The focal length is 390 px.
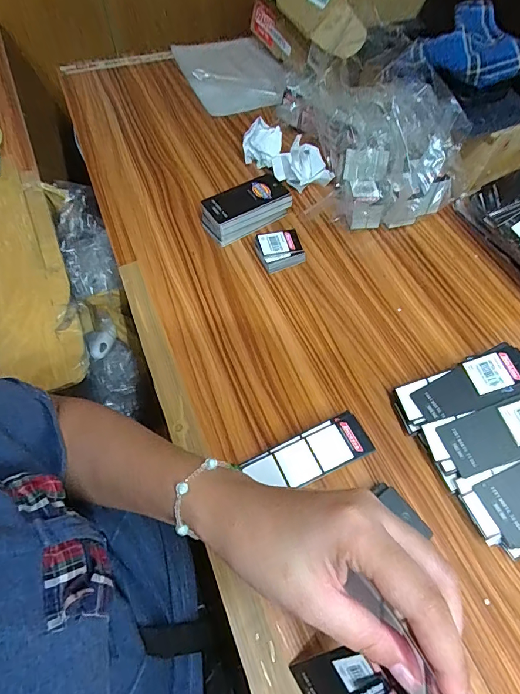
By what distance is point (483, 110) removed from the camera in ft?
1.607

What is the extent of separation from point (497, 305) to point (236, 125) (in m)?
0.510

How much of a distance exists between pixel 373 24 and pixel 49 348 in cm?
62.0

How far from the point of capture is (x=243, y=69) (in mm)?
723

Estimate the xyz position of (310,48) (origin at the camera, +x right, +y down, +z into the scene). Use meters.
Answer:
(0.077, -0.458, 0.601)

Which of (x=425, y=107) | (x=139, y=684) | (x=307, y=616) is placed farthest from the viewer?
(x=425, y=107)

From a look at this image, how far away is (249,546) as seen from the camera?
190 millimetres

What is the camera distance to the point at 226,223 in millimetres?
488

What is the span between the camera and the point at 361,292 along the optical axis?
1.794ft

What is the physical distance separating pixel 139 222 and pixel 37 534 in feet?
1.380

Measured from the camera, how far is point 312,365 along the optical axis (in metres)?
0.429

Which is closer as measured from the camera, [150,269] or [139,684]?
[139,684]

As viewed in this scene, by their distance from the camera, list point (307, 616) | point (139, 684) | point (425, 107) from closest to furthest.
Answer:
point (307, 616) → point (139, 684) → point (425, 107)

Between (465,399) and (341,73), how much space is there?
415 millimetres

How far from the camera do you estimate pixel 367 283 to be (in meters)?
0.544

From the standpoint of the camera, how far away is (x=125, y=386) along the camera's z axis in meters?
0.595

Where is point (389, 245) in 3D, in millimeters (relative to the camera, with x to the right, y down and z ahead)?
(177, -138, 534)

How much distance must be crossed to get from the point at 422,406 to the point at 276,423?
5.66 inches

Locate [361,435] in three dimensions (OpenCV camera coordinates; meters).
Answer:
(0.094, 0.082, 0.361)

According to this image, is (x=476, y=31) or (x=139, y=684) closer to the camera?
(x=139, y=684)

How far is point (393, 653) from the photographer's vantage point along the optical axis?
0.167 meters

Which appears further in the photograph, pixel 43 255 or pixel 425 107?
pixel 43 255

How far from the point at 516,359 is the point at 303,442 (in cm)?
22.2
